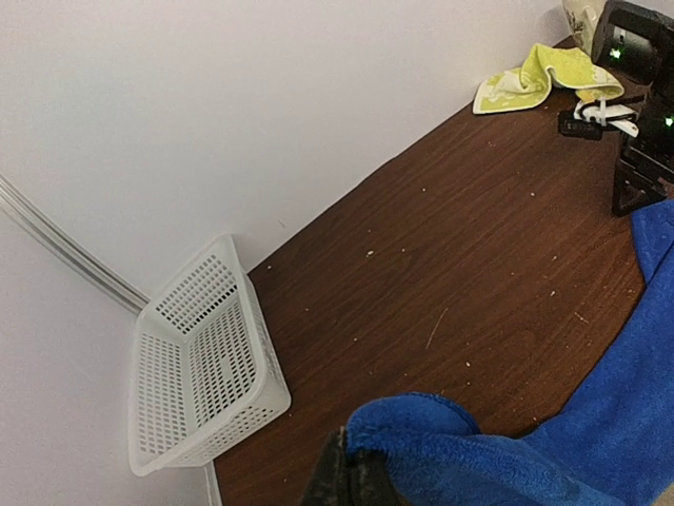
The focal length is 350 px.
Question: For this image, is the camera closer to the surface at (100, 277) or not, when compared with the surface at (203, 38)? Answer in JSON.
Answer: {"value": false}

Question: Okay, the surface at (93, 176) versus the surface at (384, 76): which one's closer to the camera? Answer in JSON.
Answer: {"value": "surface at (93, 176)"}

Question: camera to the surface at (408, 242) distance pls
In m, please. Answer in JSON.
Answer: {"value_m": 0.502}

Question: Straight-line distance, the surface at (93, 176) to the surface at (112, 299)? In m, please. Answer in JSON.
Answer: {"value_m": 0.232}

